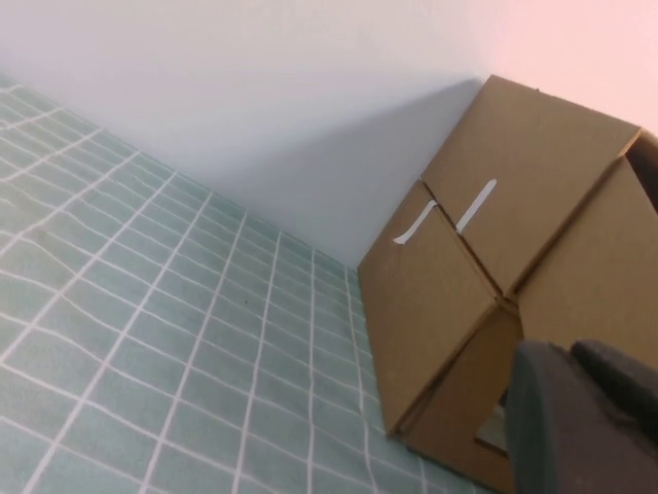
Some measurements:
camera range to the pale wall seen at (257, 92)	70.8 cm
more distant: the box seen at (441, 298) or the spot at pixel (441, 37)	the spot at pixel (441, 37)
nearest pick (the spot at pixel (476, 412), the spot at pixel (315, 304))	the spot at pixel (476, 412)
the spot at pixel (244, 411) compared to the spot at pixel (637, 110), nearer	the spot at pixel (244, 411)
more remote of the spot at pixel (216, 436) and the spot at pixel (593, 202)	the spot at pixel (593, 202)
